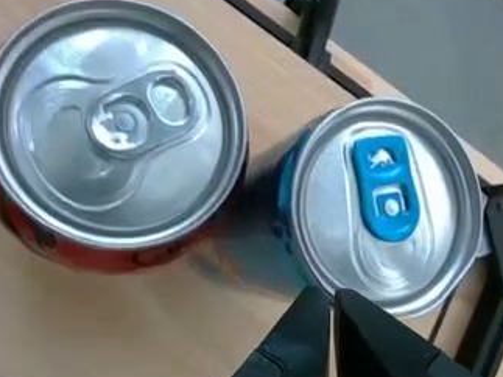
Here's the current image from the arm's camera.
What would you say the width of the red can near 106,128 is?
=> 5.5 centimetres
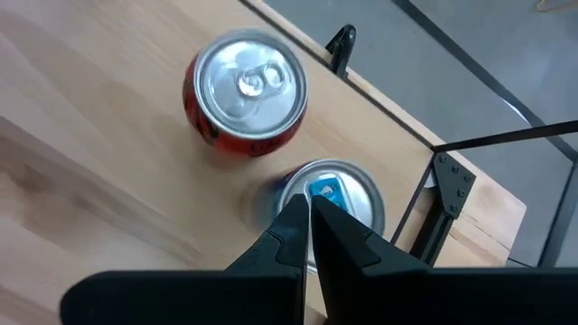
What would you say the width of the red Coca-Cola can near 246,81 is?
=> 6.1 centimetres
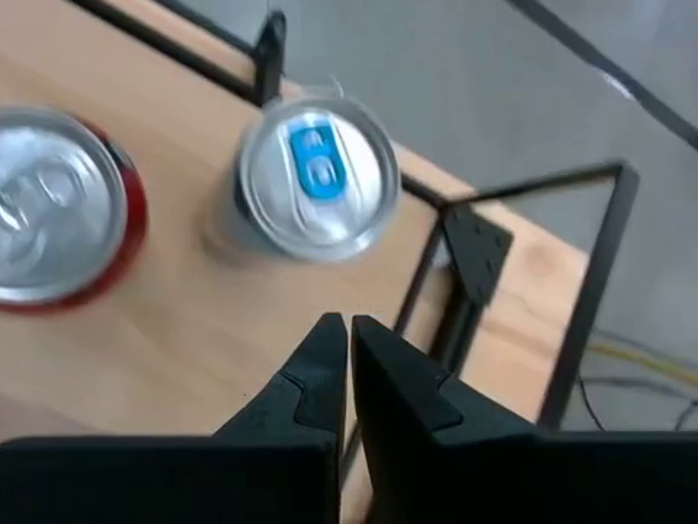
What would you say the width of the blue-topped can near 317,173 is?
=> 5.2 centimetres
